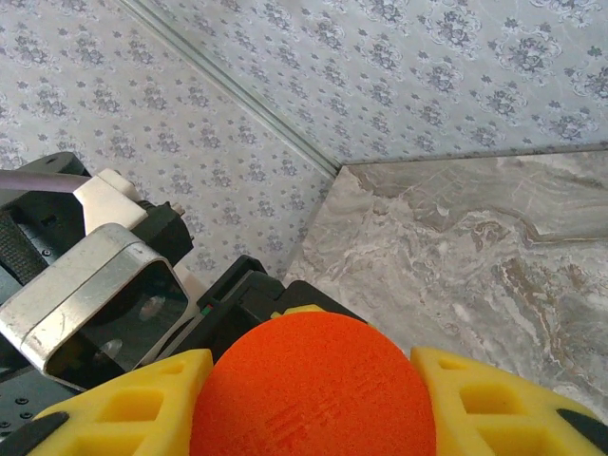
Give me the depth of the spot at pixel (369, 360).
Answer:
~0.078 metres
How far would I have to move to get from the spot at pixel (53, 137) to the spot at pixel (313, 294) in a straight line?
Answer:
~0.693 metres
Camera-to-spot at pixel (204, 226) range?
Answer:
~0.809 metres
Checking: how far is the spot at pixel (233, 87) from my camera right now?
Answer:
~0.797 metres
